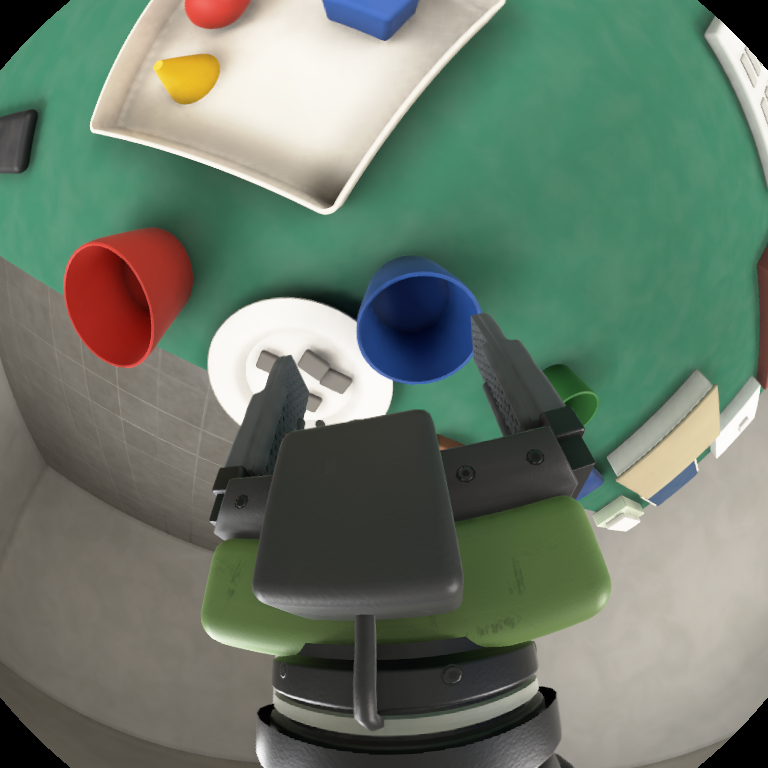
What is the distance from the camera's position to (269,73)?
119 mm

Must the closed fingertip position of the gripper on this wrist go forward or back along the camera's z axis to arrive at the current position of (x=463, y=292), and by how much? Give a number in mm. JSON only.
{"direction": "forward", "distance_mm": 41}

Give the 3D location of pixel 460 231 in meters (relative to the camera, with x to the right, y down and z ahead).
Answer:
(0.061, -0.122, 0.212)

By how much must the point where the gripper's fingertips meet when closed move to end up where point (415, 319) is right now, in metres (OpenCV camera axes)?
(0.028, -0.042, 0.100)

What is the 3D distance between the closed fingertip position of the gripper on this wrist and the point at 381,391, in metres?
0.135

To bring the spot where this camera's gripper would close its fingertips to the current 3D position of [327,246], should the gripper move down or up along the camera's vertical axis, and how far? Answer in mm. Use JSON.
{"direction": "up", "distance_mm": 94}

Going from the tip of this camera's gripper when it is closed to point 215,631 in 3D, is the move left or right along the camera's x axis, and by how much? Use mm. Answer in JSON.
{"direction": "left", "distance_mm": 39}

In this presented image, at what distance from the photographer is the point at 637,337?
276 mm

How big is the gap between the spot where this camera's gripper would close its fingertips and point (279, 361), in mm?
55

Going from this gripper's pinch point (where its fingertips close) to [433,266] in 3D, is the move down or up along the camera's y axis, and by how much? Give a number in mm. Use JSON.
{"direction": "up", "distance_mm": 62}

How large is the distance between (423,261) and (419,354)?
0.253 ft

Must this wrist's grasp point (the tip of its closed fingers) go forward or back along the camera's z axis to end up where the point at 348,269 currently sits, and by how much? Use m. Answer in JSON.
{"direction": "forward", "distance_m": 0.073}

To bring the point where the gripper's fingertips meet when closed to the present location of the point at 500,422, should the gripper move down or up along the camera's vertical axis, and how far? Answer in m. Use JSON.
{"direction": "down", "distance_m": 0.031}

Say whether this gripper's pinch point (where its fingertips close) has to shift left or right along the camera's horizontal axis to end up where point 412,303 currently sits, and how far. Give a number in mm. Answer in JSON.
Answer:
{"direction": "right", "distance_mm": 24}

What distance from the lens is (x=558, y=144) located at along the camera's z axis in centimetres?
15.8

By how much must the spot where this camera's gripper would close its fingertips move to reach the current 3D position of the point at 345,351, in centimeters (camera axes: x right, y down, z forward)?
(-3.5, -1.4, 11.0)

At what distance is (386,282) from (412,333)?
0.097 meters

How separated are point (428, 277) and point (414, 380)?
3.43 inches

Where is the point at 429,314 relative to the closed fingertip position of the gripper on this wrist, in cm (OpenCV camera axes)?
(4.0, -4.6, 9.8)

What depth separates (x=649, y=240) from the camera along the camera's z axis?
0.655 ft
